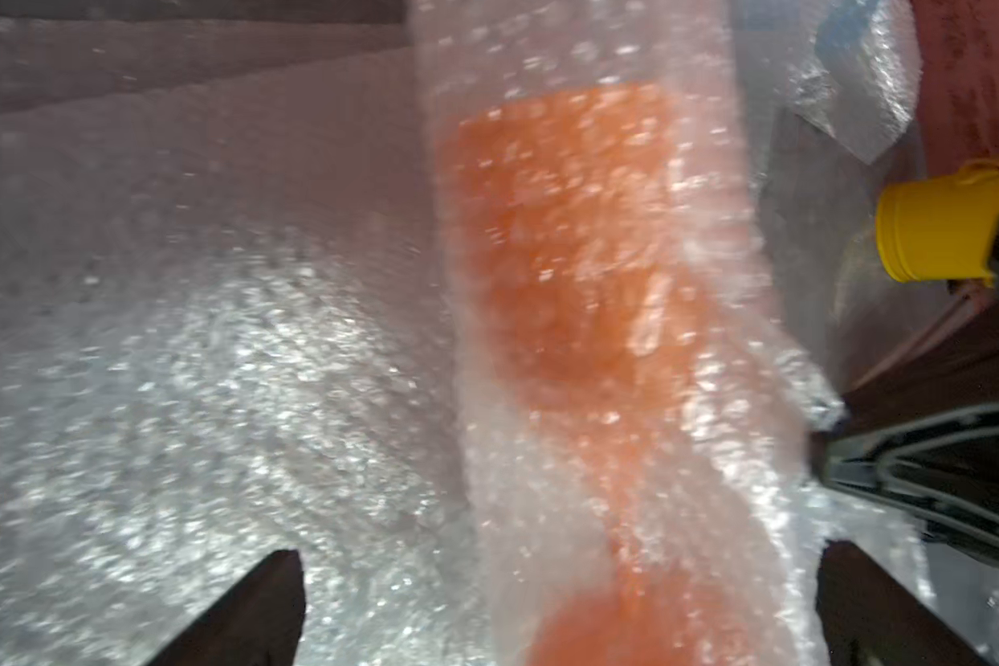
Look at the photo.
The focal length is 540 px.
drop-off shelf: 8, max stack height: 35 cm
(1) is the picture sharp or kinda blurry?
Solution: kinda blurry, with shiny glare
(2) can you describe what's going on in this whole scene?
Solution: an orange, goblet-shaped item wrapped in bubble wrap runs down the middle, with more bubble wrap spread out on the left. off to the right there's a small yellow bucket-like thing, a dark object with pale curved lines and a bit of reddish surface. two dark gripper tips poke in at the bottom corners.
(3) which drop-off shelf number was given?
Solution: the drop-off shelf is 8.
(4) Are my fingertips within 0.27 m of the point near x=849, y=14?
Solution: no
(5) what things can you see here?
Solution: i can see bubble wrap, an orange goblet-shaped item wrapped in it, a yellow bucket-like thing, a dark object with pale lines and two dark gripper tips.
